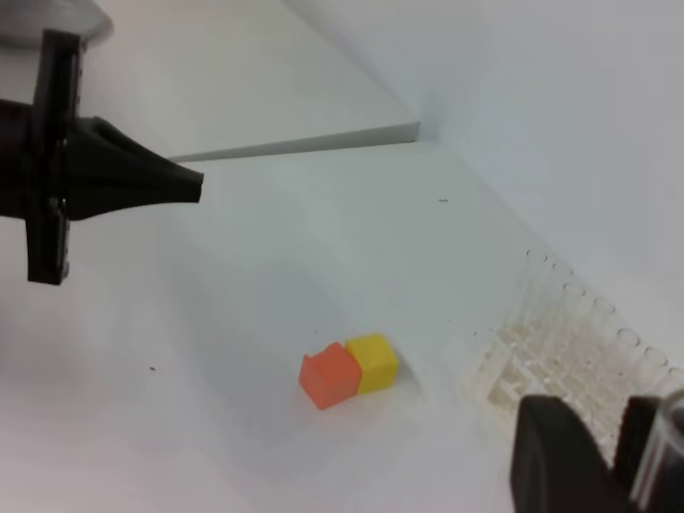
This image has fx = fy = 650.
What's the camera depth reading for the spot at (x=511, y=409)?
It's roughly 57.9 centimetres from the lens.

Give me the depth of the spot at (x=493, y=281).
Roughly 75.2 centimetres from the viewpoint.

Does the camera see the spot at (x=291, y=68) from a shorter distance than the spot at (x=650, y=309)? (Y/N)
N.

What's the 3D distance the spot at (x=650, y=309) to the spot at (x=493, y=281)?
Straight line: 16.3 centimetres.

